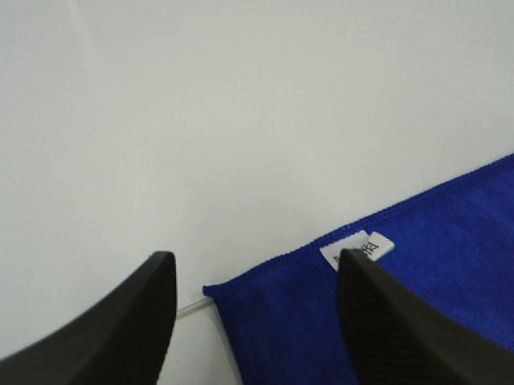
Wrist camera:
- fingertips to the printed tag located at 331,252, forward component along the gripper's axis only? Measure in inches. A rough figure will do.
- ~3 in.
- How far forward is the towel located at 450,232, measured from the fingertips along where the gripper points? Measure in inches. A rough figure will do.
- ~3 in.
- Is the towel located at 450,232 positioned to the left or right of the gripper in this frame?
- Right.
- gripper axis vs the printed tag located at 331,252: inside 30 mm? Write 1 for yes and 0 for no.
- 0
